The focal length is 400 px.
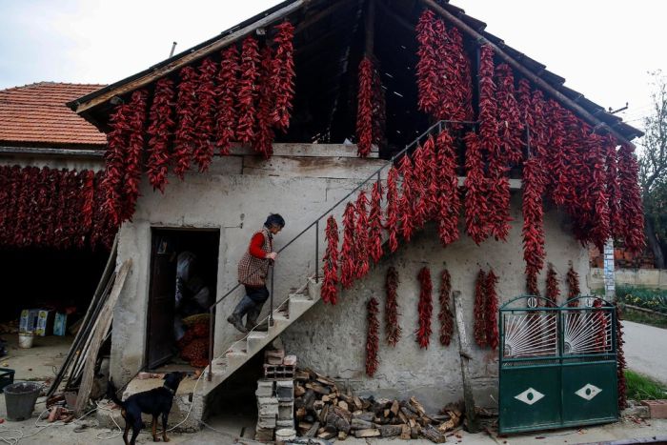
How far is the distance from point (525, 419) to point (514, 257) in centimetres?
268

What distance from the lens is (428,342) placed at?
23.0 feet

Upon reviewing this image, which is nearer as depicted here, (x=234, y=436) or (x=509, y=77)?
(x=234, y=436)

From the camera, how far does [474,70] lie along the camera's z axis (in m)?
7.75

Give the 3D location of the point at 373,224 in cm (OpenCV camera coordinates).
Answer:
(60, 3, 610)

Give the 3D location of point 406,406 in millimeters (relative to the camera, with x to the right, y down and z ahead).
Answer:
(1209, 3049, 6613)

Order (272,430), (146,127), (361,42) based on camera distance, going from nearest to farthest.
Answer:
(272,430), (146,127), (361,42)

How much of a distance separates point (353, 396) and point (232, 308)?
8.26ft

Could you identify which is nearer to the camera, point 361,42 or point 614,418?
point 614,418

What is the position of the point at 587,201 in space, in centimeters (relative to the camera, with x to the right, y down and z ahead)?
(428, -35, 672)

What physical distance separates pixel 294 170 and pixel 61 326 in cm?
894

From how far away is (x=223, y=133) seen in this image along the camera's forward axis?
6.25 m

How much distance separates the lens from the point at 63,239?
888 cm

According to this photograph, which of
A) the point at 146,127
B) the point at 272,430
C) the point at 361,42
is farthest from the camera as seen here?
the point at 361,42

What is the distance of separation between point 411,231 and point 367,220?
69cm

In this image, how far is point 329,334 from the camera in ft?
22.6

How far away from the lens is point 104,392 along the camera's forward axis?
661cm

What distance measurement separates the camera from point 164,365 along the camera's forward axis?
7.20 metres

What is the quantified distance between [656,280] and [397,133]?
20840mm

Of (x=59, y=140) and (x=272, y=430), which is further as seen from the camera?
(x=59, y=140)

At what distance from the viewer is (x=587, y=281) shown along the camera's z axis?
734cm

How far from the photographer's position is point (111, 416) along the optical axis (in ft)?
19.0

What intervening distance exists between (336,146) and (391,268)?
2350 millimetres
